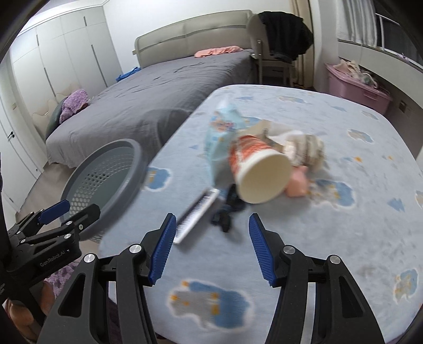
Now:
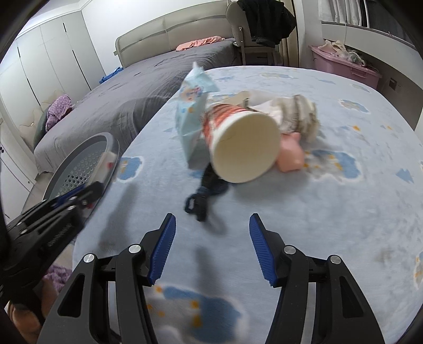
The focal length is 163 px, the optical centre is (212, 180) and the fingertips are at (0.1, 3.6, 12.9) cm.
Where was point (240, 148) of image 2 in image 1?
[259, 178]
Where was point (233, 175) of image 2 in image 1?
[252, 197]
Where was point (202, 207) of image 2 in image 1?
[227, 222]
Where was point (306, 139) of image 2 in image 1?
[312, 169]
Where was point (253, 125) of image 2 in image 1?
[271, 161]
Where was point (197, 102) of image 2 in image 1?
[227, 134]
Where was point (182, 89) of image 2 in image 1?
[214, 118]
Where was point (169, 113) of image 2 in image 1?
[193, 129]
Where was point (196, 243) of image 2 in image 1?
[219, 249]
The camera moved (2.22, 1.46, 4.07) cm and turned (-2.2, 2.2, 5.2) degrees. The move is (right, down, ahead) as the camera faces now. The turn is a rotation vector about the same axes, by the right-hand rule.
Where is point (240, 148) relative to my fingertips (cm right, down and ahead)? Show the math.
Match in image 1: (259, 178)
Lens distortion: small
With the camera's turn undone = (259, 178) rotated by (2.2, -2.2, -5.2) degrees = (252, 168)
Parallax in y = 168 − 148 = 20 px
Pixels from centre = 168 − 180 = -12 px
Depth = (focal length × move down − pixels from centre × move ahead) ÷ parallax = (163 × 1.46 − (-12) × 4.07) ÷ 20 = (237.98 − (-48.84)) ÷ 20 = 286.82 ÷ 20 = 14.3 cm
Right of the camera = (x − centre x) × depth ÷ focal length = (240 − 212) × 14.3 ÷ 163 = 2.5 cm
Down from the camera = (y − centre y) × depth ÷ focal length = (148 − 180) × 14.3 ÷ 163 = -2.8 cm
Offset = (right, down, depth) − fingertips = (2.5, -2.8, 14.3) − (0.1, 3.6, 12.9) = (2.4, -6.4, 1.4) cm
Between the fingers? no
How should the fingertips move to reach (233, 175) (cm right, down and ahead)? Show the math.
Match in image 1: (252, 197)
Lens distortion: too large to triangulate
Estimated depth ≈ 15.5 cm
Right of the camera = (x − centre x) × depth ÷ focal length = (233 − 212) × 15.5 ÷ 163 = 2.0 cm
Down from the camera = (y − centre y) × depth ÷ focal length = (175 − 180) × 15.5 ÷ 163 = -0.5 cm
Offset = (right, down, depth) − fingertips = (2.0, -0.5, 15.5) − (0.1, 3.6, 12.9) = (1.9, -4.1, 2.6) cm
Between the fingers? no
